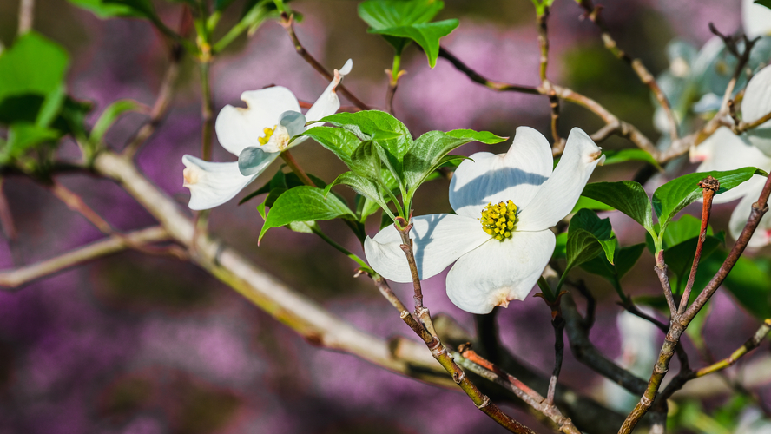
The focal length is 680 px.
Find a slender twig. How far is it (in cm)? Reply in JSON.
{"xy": [703, 228], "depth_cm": 20.8}
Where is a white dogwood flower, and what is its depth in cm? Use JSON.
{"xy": [493, 222], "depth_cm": 24.0}
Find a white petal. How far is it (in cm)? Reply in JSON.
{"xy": [425, 246], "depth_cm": 23.7}
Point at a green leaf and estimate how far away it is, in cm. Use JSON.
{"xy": [693, 191], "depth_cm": 21.8}
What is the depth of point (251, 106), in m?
0.290
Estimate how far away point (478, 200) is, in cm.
24.6
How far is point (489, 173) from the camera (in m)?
0.248
